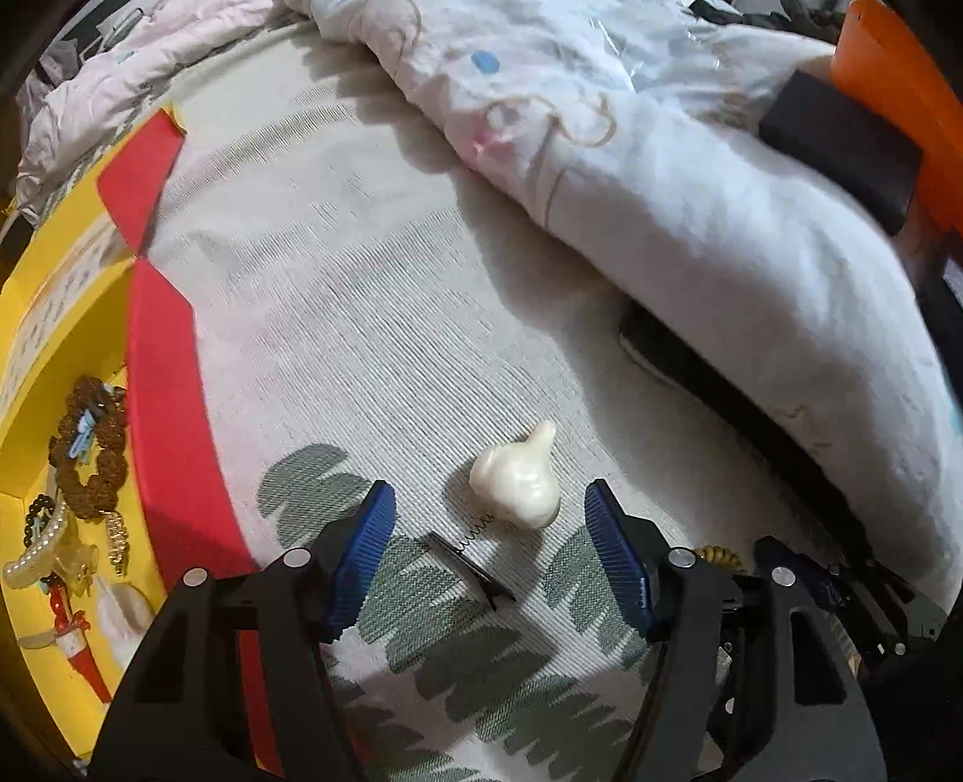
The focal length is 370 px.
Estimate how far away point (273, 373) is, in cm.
15.1
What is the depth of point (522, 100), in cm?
14.5
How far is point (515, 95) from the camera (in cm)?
14.6
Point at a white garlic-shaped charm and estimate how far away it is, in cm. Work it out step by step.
Position in the image: (513, 479)
Endpoints: (468, 479), (554, 474)
Size in pixels = sqrt((554 - 468)**2 + (479 - 474)**2) = 86 px
Physical size ~ 2.9 cm
Distance from the camera = focal length * physical size / size in pixels = 370 * 2.9 / 86 = 12.5 cm
